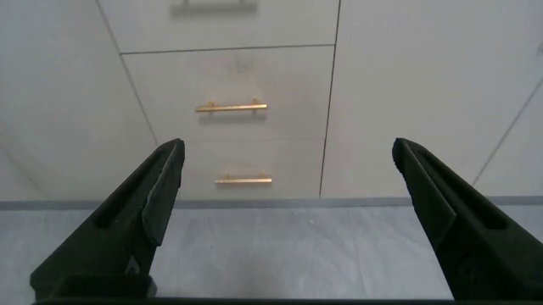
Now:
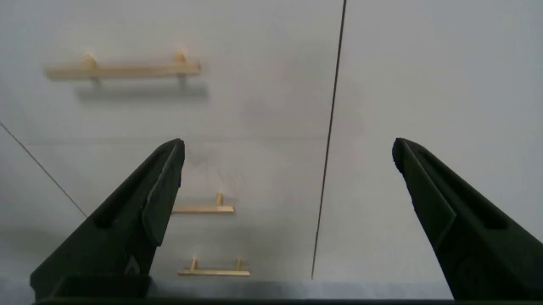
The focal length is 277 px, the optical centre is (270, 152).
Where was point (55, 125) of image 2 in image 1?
[171, 35]
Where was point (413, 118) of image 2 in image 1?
[395, 27]
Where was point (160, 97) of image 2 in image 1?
[244, 12]
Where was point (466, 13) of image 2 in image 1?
out of view
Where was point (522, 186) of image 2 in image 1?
[469, 85]
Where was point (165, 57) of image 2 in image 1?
out of view
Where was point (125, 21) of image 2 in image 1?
out of view
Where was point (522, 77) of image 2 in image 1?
out of view
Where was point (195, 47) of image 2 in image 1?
out of view
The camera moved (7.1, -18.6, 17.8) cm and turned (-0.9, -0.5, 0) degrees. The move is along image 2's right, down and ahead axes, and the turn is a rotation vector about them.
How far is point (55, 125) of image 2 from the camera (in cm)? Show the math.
Match in image 1: (171, 35)
Lens distortion: small
Without the rotation = (171, 35) rotated by (0.9, 0.5, 0) degrees = (173, 30)
Shift in x = 173 - 55 = 118 px
Pixels from centre = 173 - 270 = -97 px
Depth = (focal length * move right - pixels from centre * move ahead) / shift = (277 * 7.1 - (-97) * 17.8) / 118 = (1966.7 - (-1726.6)) / 118 = 3693.3 / 118 = 31.3 cm
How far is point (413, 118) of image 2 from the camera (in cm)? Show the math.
Match in image 1: (395, 27)
Lens distortion: small
Without the rotation = (395, 27) rotated by (0.9, 0.5, 0) degrees = (399, 21)
Shift in y = 21 - 118 = -97 px
Pixels from centre = 21 - 152 = -131 px
Depth = (focal length * move down - pixels from centre * move ahead) / shift = (277 * (-18.6) - (-131) * 17.8) / (-97) = (-5152.2 - (-2331.8)) / (-97) = -2820.4 / (-97) = 29.1 cm
